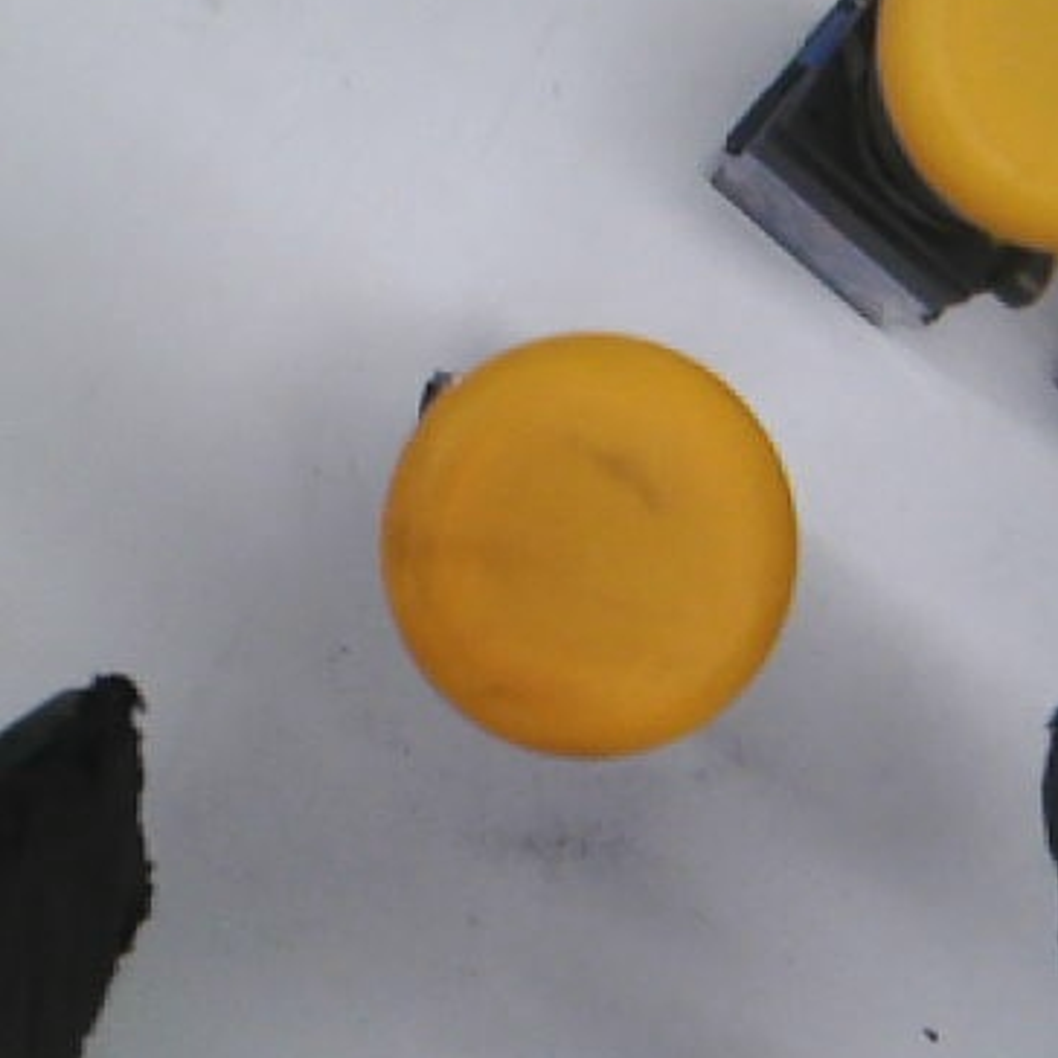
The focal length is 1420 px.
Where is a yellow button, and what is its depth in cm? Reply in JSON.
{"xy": [588, 544], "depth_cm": 12.8}
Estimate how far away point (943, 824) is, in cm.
20.7
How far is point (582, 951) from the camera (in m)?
0.201
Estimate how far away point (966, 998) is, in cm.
20.7
